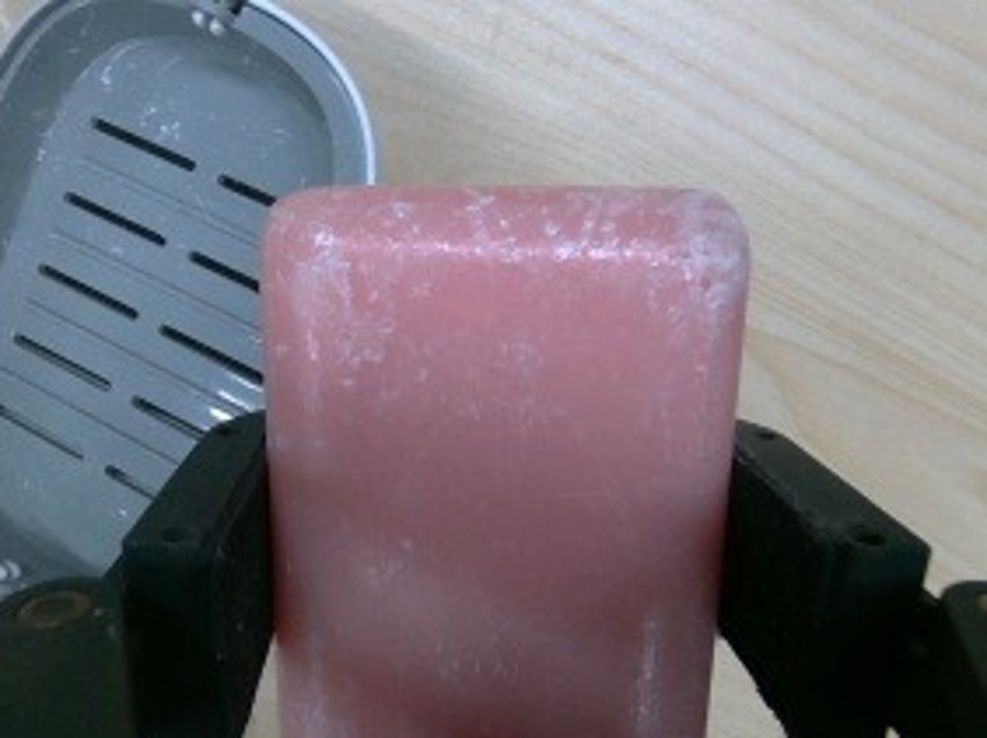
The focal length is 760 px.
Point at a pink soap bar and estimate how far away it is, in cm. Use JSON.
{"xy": [502, 323], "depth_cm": 7.4}
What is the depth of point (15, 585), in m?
0.148
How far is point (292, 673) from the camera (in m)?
0.084
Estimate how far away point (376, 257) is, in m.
0.073
